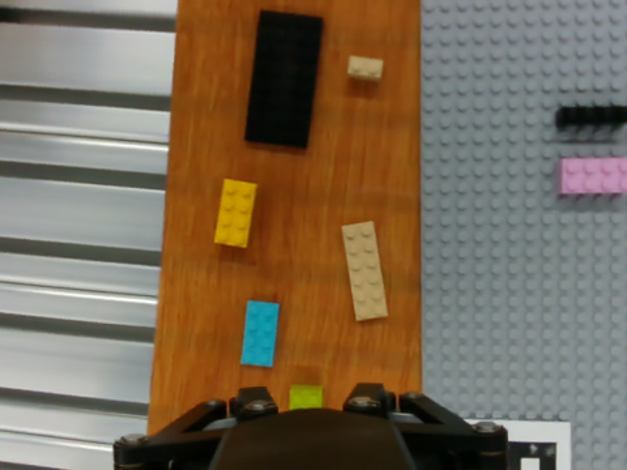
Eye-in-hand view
1. Please give distance of the spot at x=567, y=72 from the spot at x=112, y=347. I need it in metres. Leave out the unit.
0.27
2. 0.6 m: is the spot at x=103, y=306 farther than that from the camera?
no
3. What depth does the camera see the spot at x=11, y=391 at (metres)? Leave out the unit.
0.32
4. Tell me how far into the scene the spot at x=112, y=347 sits, measured from the camera. I need it in metres. Leave out the unit.
0.31
